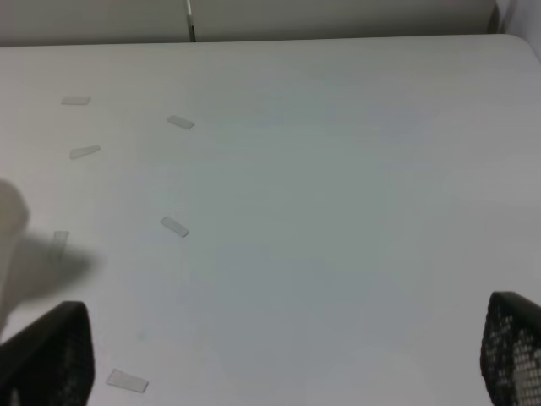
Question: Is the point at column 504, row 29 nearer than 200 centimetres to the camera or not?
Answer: Yes.

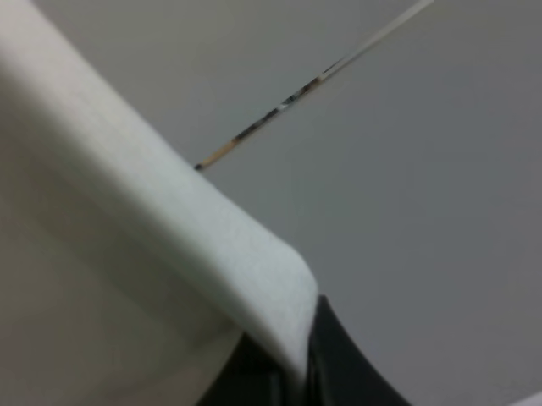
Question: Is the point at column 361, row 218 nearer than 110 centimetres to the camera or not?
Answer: Yes.

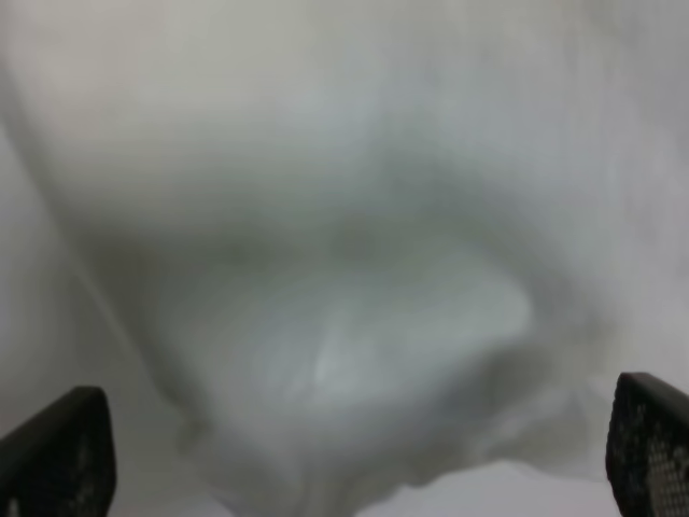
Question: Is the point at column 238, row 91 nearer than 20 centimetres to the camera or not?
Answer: Yes.

